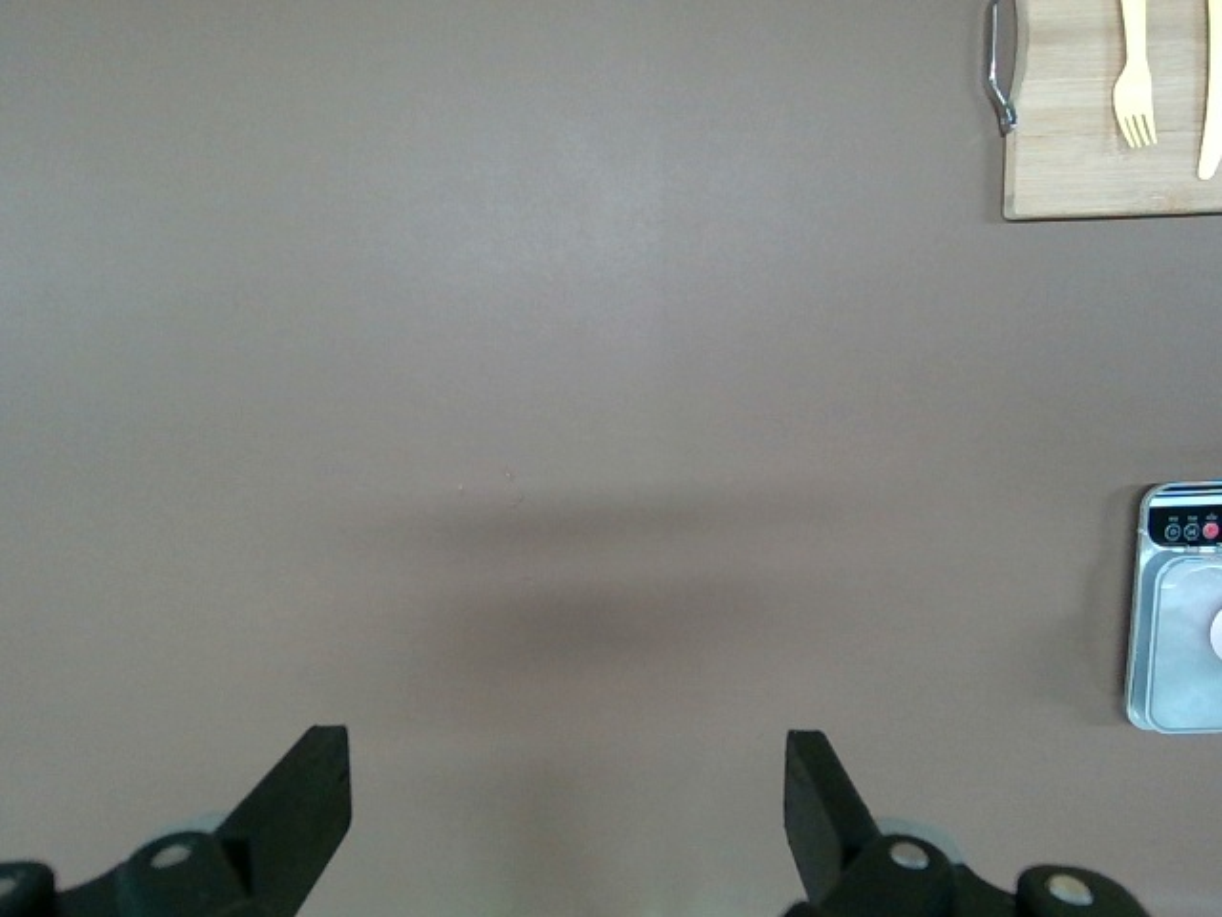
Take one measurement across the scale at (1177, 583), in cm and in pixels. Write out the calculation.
True size ~ 19.6 cm
Edges: (1174, 484), (1174, 732)
Apparent size = 732 - 484 = 248 px
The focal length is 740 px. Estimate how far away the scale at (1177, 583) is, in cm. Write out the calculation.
Depth = focal length * true size / apparent size = 740 * 19.6 / 248 = 58.5 cm
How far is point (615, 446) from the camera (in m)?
0.565
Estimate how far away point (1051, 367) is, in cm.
55.8
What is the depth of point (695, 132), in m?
0.528
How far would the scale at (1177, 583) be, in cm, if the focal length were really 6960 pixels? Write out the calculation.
Depth = focal length * true size / apparent size = 6960 * 19.6 / 248 = 550.1 cm
